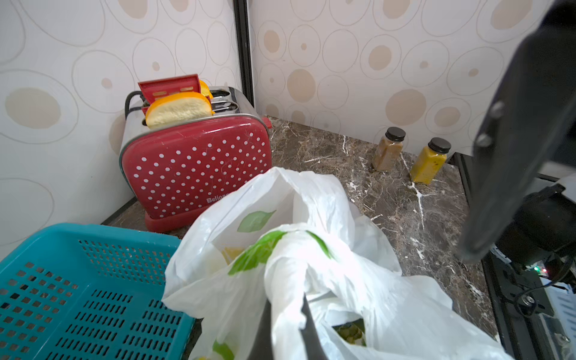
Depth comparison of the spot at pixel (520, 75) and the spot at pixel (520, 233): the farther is the spot at pixel (520, 233).
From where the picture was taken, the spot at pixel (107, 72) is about 15 in away.
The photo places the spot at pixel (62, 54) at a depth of 13 in.
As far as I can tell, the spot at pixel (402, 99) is 23 in from the camera.
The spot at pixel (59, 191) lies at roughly 15 in from the camera.
